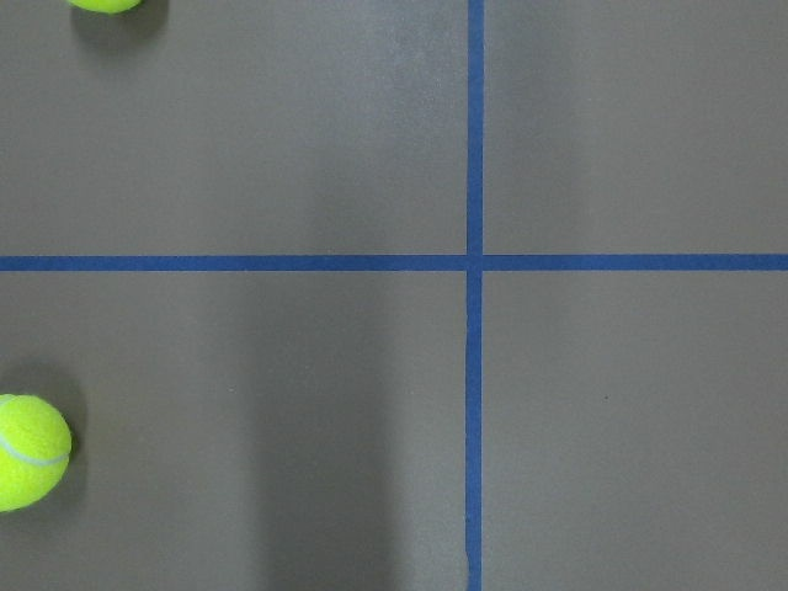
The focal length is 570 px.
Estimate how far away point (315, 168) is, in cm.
37.2
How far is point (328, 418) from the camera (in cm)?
36.7
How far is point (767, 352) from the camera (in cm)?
34.9
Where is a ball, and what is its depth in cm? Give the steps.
Location: (33, 431)
Edge pixels: (35, 397), (35, 501)
Apparent size = 501 - 397 = 104 px
Physical size ~ 6.1 cm
Depth = focal length * physical size / apparent size = 570 * 6.1 / 104 = 33.4 cm
